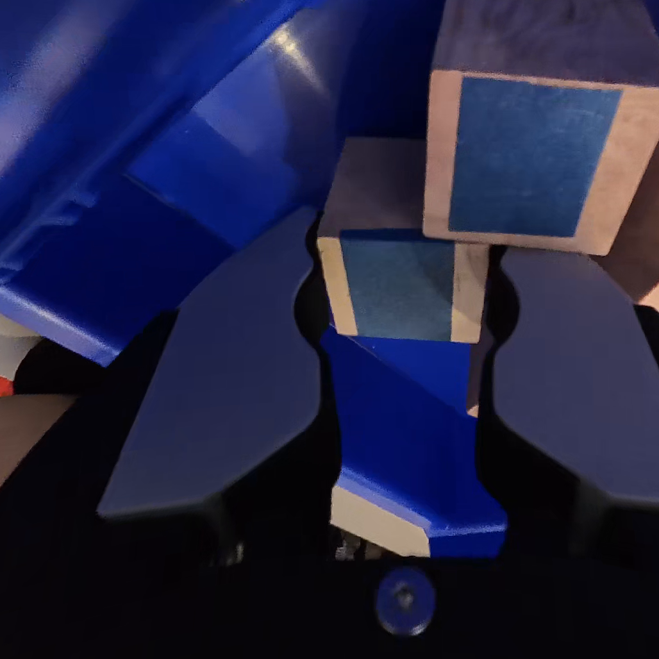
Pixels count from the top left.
What's the z-distance of the wooden cube near (400, 291) from the camera, in m? Tell me briefly. -> 0.120 m, roughly.
I need to know which of the point at (489, 649) and the point at (98, 314) is farther from the camera. Tell me briefly. -> That's the point at (98, 314).
I'm trying to figure out if the point at (16, 409) or the point at (144, 545) is closer to the camera. Which? Tell me briefly. -> That's the point at (144, 545).
